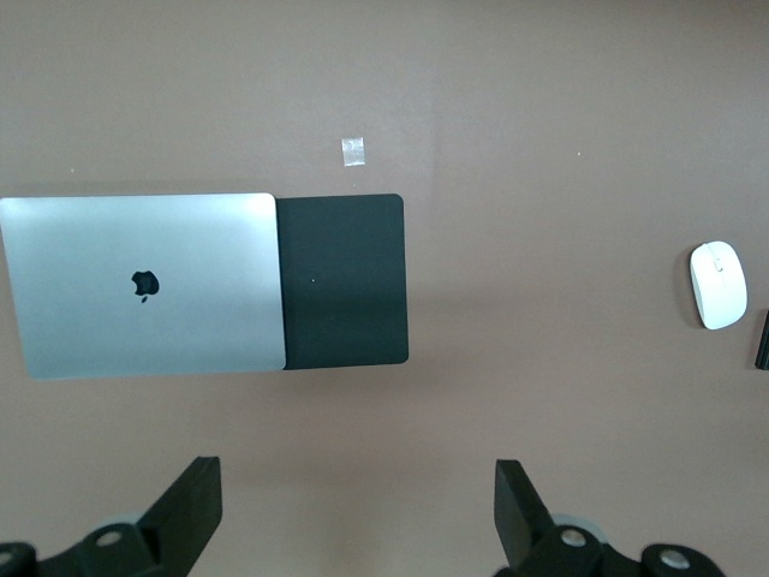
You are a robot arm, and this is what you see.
I'm about to grab the mouse. How wide is it, in mm? Leave out the unit. 64
Tell me the actual length of the mouse. Use mm. Leave out the unit. 113
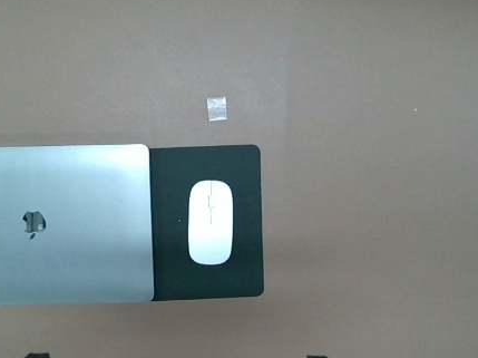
I'm about to grab the black mouse mat. How wide is it, in mm? Leave out the unit. 145
Tell me the actual length of the black mouse mat. Use mm. Leave out the unit. 207
